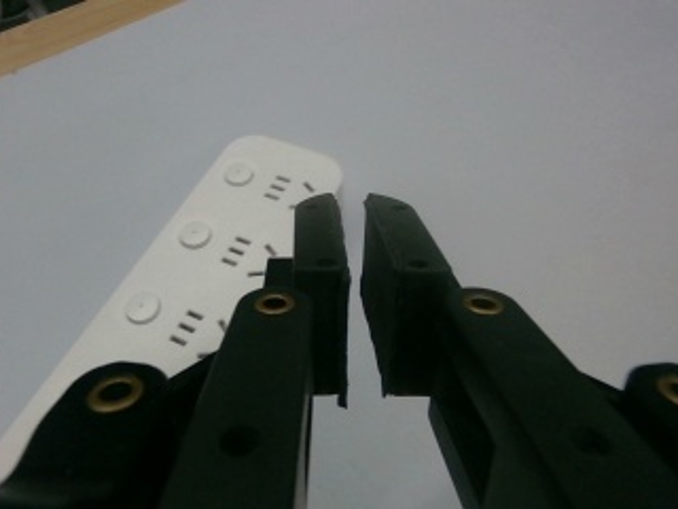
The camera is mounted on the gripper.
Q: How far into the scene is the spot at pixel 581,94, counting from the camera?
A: 328 millimetres
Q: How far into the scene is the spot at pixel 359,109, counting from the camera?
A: 317 millimetres
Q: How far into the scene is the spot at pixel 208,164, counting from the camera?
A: 287 millimetres
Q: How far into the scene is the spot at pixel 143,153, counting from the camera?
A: 291 millimetres
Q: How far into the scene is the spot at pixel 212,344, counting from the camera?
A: 187 millimetres
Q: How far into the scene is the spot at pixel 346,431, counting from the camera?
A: 198 millimetres
